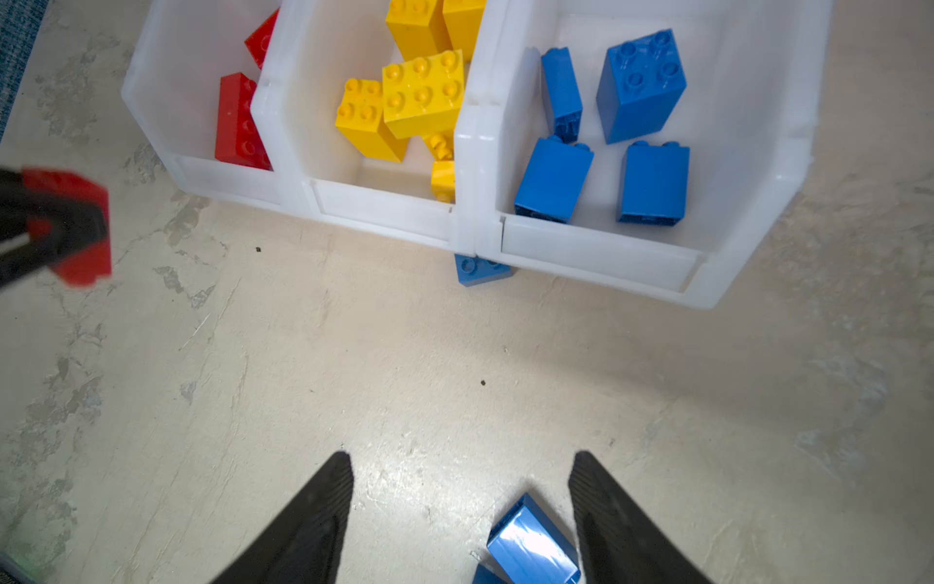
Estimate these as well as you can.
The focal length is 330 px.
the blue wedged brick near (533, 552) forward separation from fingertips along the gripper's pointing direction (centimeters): 3.5
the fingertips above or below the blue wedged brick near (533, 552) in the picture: above
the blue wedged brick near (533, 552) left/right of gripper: right
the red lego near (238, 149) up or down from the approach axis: up
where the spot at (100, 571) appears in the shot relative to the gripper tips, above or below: below
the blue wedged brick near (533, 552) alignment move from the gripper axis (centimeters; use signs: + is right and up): [+4.0, -11.0]
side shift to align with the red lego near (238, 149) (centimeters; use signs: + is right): -16.5
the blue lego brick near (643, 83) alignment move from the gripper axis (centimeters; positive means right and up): [+9.3, +9.9]
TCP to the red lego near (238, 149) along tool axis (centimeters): 20.4
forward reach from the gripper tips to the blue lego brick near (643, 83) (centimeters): 12.7
